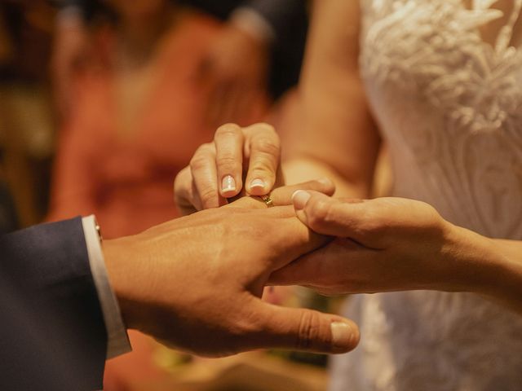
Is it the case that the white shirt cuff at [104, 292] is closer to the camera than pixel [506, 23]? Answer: Yes
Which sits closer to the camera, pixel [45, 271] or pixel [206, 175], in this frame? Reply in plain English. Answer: Looks like pixel [45, 271].
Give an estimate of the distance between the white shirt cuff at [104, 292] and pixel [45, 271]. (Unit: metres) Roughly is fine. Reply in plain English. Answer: About 0.04 m apart.
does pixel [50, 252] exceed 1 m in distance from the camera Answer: No
